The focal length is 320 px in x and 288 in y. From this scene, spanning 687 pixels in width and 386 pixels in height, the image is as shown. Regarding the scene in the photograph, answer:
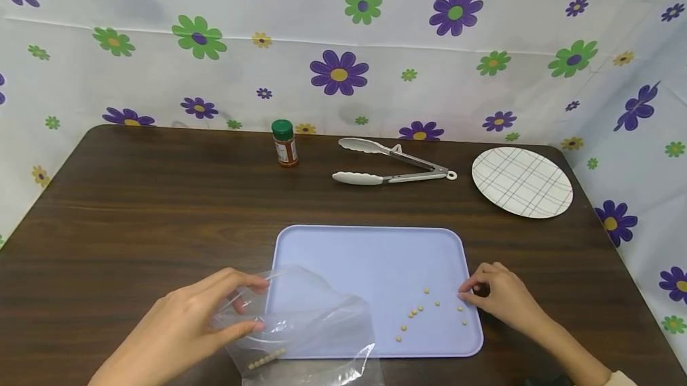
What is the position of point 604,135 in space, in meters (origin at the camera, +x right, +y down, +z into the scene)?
(0.507, -0.124, 0.589)

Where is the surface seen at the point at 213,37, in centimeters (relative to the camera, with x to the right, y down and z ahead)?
(-19.0, -25.5, 49.8)

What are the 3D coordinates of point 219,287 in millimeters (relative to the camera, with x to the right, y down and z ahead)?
(-108, 92, 277)

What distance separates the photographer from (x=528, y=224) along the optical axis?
0.557 m

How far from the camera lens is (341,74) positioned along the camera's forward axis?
55.0 centimetres

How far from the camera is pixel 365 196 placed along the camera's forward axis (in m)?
0.591

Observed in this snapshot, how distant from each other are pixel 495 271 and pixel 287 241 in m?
0.317

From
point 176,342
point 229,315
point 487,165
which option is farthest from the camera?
point 487,165

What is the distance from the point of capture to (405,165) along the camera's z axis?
0.630 m

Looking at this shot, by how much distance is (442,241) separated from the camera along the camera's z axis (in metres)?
0.509

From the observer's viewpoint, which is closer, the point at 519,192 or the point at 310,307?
the point at 310,307

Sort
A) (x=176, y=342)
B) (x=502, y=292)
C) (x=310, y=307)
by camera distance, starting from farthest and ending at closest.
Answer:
(x=310, y=307)
(x=502, y=292)
(x=176, y=342)

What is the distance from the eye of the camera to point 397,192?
1.957 feet

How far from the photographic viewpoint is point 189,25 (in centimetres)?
48.7

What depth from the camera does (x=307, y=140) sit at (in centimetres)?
68.4

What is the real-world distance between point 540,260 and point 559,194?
182 mm

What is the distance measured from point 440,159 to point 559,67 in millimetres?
259

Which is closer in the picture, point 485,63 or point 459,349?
point 459,349

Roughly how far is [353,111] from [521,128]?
36.0 centimetres

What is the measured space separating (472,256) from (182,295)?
422mm

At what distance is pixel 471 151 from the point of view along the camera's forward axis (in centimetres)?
66.5

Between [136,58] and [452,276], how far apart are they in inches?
25.02

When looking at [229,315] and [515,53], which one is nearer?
[229,315]
